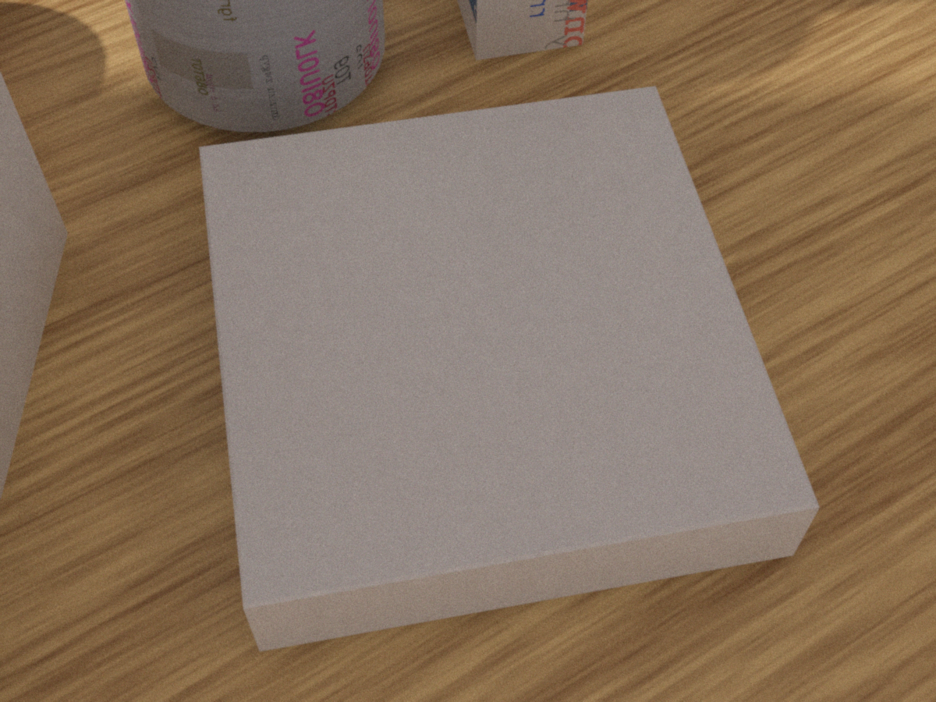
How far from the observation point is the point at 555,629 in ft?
0.956

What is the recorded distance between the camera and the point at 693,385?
297 mm

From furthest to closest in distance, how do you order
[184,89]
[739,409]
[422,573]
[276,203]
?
[184,89] → [276,203] → [739,409] → [422,573]

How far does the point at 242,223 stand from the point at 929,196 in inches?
8.02

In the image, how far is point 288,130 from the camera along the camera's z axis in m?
0.381

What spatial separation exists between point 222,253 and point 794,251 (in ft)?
0.536

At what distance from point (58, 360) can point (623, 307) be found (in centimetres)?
15.3

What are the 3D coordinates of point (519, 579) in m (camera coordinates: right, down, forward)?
(0.012, 0.053, 0.281)

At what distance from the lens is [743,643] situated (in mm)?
290

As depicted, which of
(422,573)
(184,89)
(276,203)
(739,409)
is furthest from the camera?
(184,89)

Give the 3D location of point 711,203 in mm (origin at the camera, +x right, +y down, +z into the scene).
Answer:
(73, -44, 365)

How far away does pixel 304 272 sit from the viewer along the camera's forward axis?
12.39 inches

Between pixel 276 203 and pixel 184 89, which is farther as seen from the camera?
pixel 184 89

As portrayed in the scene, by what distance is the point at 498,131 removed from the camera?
0.343 meters

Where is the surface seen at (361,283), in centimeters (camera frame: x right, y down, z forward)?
(-2.7, -1.7, 31.3)

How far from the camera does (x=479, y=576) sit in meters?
0.275

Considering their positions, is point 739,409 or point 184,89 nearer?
point 739,409

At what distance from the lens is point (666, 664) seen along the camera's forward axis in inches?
11.30

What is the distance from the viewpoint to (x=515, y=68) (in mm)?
397

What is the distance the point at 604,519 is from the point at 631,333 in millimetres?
52

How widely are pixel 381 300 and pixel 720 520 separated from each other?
0.100 meters

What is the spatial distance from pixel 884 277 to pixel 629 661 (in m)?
0.140

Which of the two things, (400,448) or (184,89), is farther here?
(184,89)
